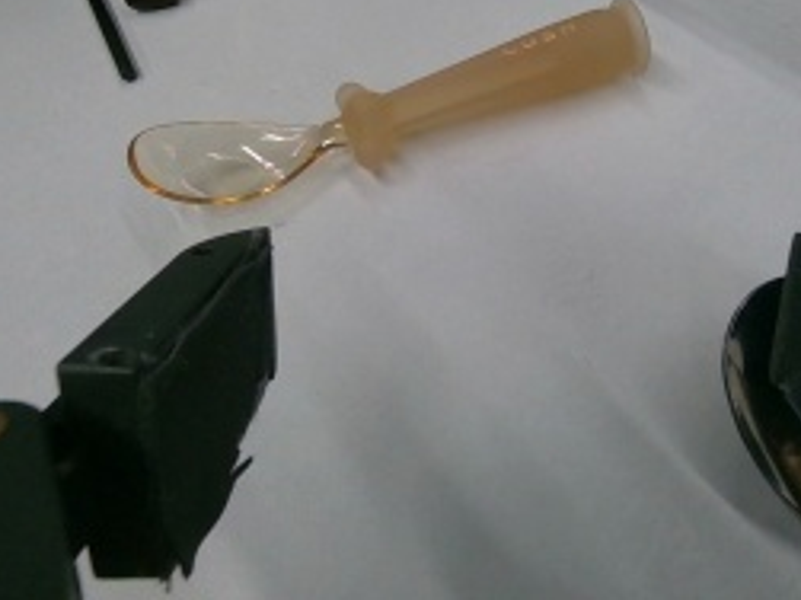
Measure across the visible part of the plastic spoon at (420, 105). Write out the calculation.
Real size ≈ 13.1 cm
Edges: (141, 184), (645, 43)
Size in the image = √((645 − 141)² + (184 − 43)²) = 523 px
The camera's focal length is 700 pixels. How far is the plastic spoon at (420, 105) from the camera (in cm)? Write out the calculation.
Depth = focal length × real size / size in the image = 700 × 13.1 / 523 = 17.5 cm
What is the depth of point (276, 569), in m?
0.118
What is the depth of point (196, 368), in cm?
6.9
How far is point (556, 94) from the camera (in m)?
0.179
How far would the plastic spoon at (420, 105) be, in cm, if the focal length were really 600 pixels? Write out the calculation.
Depth = focal length × real size / size in the image = 600 × 13.1 / 523 = 15.0 cm
